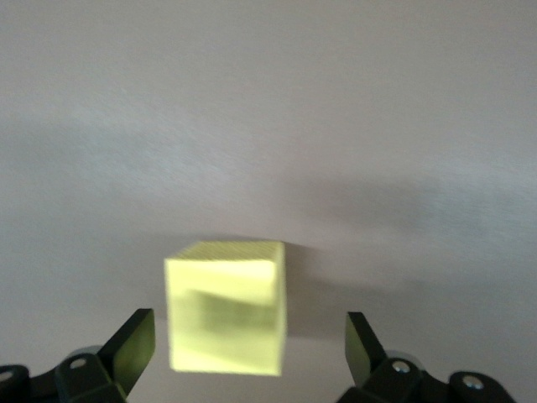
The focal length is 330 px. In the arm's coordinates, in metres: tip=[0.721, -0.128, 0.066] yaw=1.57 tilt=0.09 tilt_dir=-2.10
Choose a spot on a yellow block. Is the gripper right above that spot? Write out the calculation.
Yellow block: at (227, 311)
Going straight down, the gripper lands at: (252, 322)
Error right in the picture: about -0.013 m
Error up in the picture: about 0.005 m
Picture right, in the arm's axes = (cos(yaw), sin(yaw)) = (cos(1.57), sin(1.57)) = (0.001, 1.000)
Picture up, in the arm's axes = (-sin(yaw), cos(yaw)) = (-1.000, 0.001)
Move = error right * picture right + error up * picture up = -0.013 * (0.001, 1.000) + 0.005 * (-1.000, 0.001) = (-0.005, -0.013) m
Goal = tip + move = (0.721, -0.128) + (-0.005, -0.013) = (0.716, -0.141) m
Distance to move = sqrt((-0.005)^2 + (-0.013)^2) = 0.014 m
Lined up (within 0.02 m)? 0.014 < 0.02, so yes
